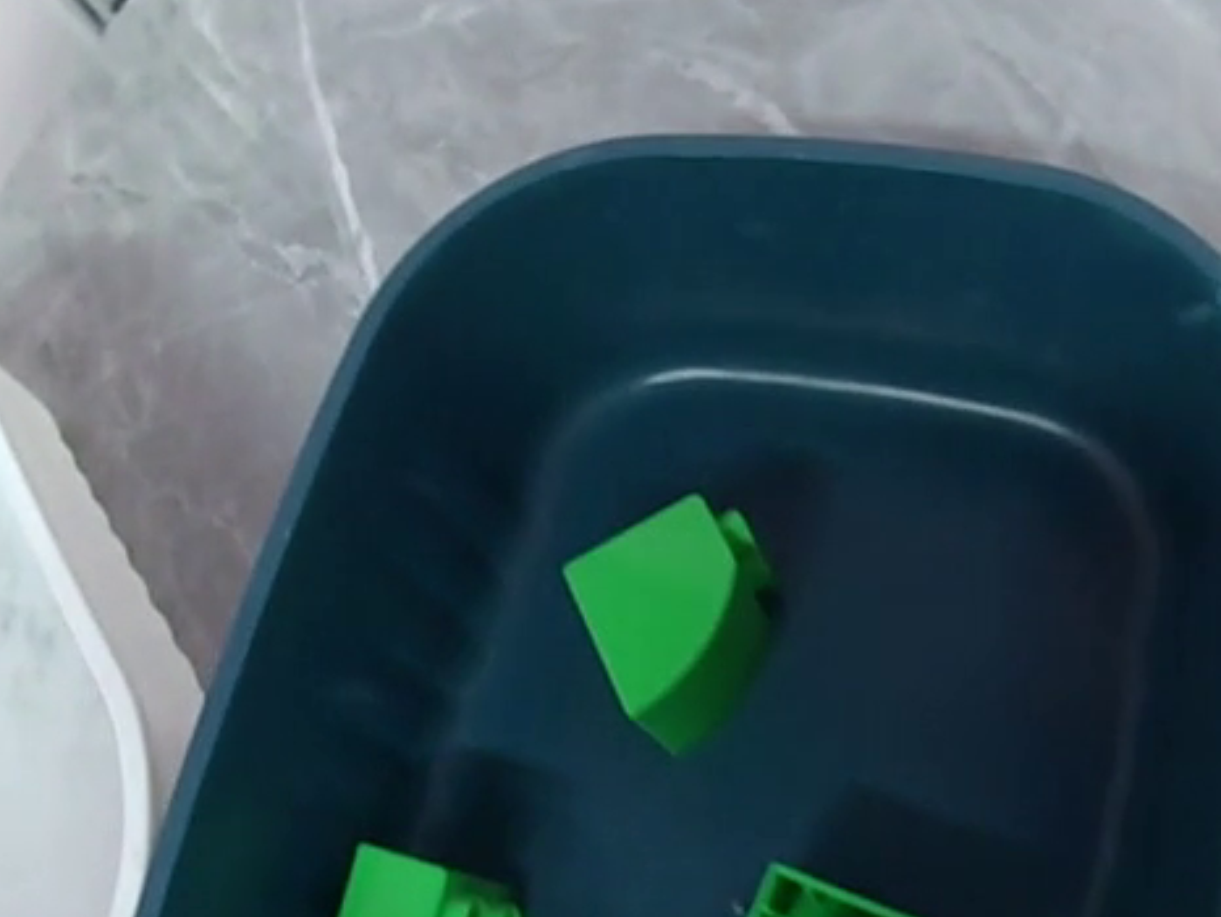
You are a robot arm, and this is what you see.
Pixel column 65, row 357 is 0.0 inches above the table.
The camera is 8.2 inches above the table.
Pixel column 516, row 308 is 1.6 inches above the table.
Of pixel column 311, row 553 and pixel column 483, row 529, pixel column 483, row 529 is lower.
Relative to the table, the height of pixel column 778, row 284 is 1.3 inches.
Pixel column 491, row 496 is 0.7 inches above the table.
